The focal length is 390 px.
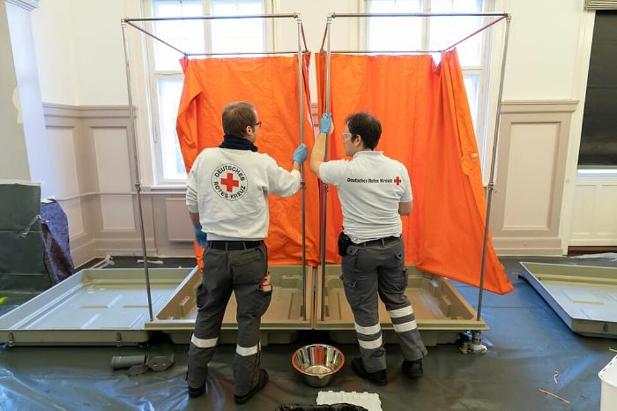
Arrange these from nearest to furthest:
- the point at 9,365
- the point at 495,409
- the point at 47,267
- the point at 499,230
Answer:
1. the point at 495,409
2. the point at 9,365
3. the point at 47,267
4. the point at 499,230

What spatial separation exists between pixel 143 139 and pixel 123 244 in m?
1.00

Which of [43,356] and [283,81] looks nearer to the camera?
[43,356]

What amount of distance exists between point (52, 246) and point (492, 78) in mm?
3789

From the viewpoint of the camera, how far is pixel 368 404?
5.64 ft

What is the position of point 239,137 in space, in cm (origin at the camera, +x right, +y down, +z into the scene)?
(-28, -28, 162)

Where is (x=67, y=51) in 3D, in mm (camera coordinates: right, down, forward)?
(-2053, -1319, 3365)

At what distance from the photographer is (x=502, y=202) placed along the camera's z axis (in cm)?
356

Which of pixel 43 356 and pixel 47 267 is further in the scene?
pixel 47 267

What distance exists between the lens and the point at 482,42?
3430mm

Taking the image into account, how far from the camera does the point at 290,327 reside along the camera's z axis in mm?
2115

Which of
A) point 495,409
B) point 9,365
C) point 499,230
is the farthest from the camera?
point 499,230

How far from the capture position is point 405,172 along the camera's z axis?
5.83 feet

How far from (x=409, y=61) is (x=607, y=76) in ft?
7.38

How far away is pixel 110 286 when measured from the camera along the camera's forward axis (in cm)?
292

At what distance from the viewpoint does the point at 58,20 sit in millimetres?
3242

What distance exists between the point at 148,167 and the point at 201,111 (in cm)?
127

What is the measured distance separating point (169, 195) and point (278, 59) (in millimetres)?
1739

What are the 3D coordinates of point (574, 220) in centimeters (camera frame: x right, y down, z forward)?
(249, 14, 368)

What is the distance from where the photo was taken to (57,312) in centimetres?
253

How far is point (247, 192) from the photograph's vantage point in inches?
63.6

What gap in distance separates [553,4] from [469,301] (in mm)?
2535

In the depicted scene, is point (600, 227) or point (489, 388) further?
point (600, 227)
